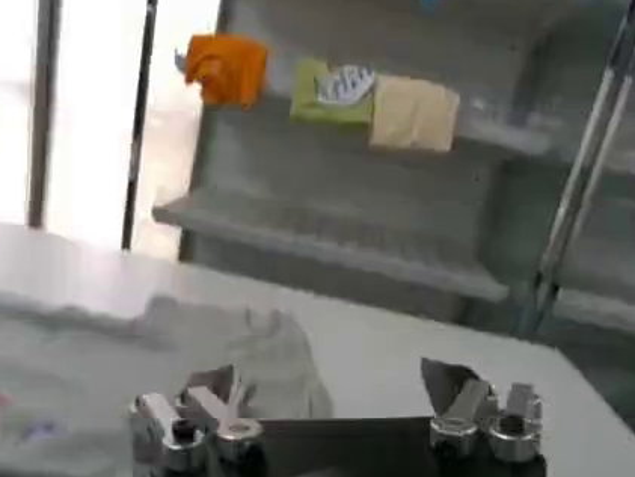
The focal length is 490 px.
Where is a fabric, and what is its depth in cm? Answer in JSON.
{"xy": [311, 107], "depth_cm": 111.3}
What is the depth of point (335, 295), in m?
1.602
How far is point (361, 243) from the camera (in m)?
1.300
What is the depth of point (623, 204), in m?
1.507
